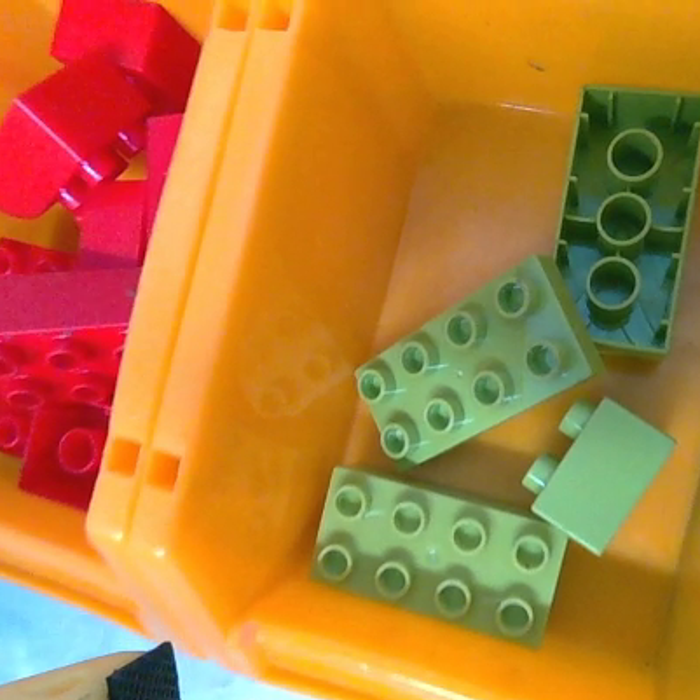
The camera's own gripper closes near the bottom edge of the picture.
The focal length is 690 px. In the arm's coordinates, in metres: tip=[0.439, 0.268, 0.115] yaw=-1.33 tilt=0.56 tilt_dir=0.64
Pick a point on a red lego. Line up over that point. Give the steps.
Red lego: at (68, 135)
Where the gripper would land: (528, 586)
Error right in the image ≈ -0.110 m
Error up in the image ≈ 0.113 m
Image right, in the arm's axes = (cos(yaw), sin(yaw)) = (cos(-1.33), sin(-1.33)) = (0.238, -0.971)
Image up, in the arm's axes = (-sin(yaw), cos(yaw)) = (0.971, 0.238)
Move = error right × image right + error up × image up = -0.110 × (0.238, -0.971) + 0.113 × (0.971, 0.238) = (0.084, 0.134) m
Goal = tip + move = (0.439, 0.268) + (0.084, 0.134) = (0.523, 0.402) m
Length of the move = √(0.084² + 0.134²) = 0.158 m
Lined up before the move (within 0.02 m)? 0.158 ≥ 0.02, so no
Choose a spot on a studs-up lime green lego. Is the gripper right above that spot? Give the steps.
Studs-up lime green lego: at (510, 348)
Where the gripper would land: (528, 586)
Error right in the image ≈ -0.002 m
Error up in the image ≈ 0.058 m
Image right, in the arm's axes = (cos(yaw), sin(yaw)) = (cos(-1.33), sin(-1.33)) = (0.238, -0.971)
Image up, in the arm's axes = (-sin(yaw), cos(yaw)) = (0.971, 0.238)
Move = error right × image right + error up × image up = -0.002 × (0.238, -0.971) + 0.058 × (0.971, 0.238) = (0.056, 0.016) m
Goal = tip + move = (0.439, 0.268) + (0.056, 0.016) = (0.495, 0.284) m
Length of the move = √(0.056² + 0.016²) = 0.058 m
Lined up (within 0.02 m)? 0.058 ≥ 0.02, so no
